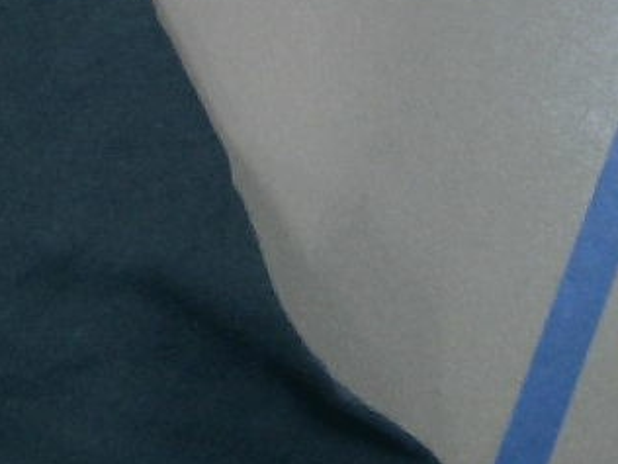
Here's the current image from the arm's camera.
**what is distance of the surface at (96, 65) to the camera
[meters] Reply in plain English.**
The estimated depth of the surface at (96, 65) from the camera is 0.203 meters.

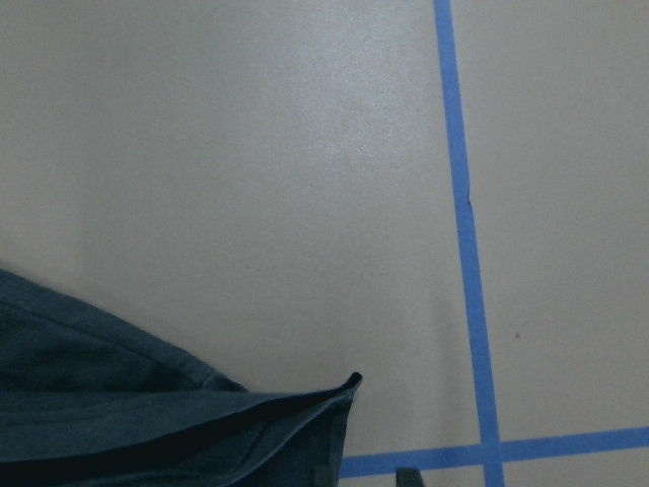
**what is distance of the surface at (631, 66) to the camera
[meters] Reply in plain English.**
The estimated depth of the surface at (631, 66) from the camera is 0.277 meters.

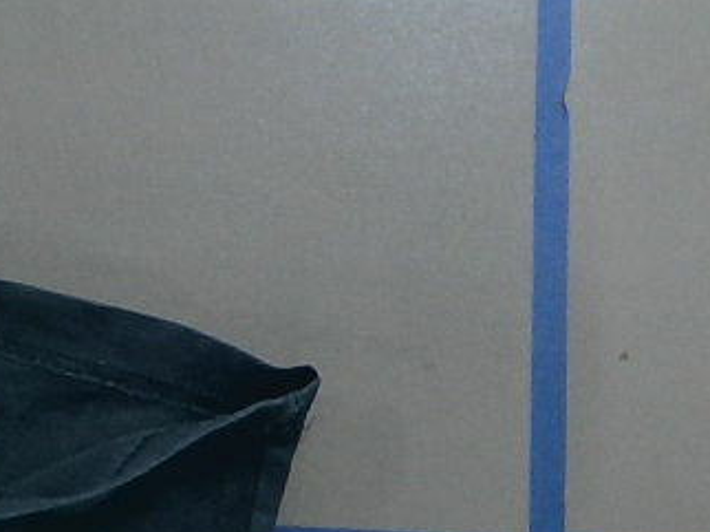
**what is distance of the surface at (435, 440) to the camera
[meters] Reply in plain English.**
The estimated depth of the surface at (435, 440) from the camera is 0.295 meters.

